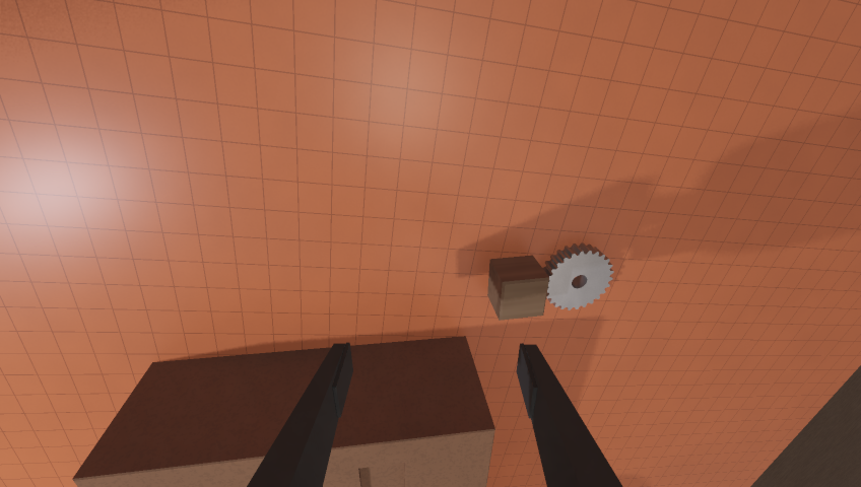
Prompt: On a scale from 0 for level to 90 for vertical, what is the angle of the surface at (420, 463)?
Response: approx. 0°

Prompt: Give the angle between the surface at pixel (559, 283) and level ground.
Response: approx. 0°

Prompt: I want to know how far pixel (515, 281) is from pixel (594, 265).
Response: approx. 0.05 m

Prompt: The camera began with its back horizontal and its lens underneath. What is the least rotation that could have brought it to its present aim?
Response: approx. 29°

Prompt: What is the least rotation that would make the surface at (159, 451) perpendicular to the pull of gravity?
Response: approx. 90°

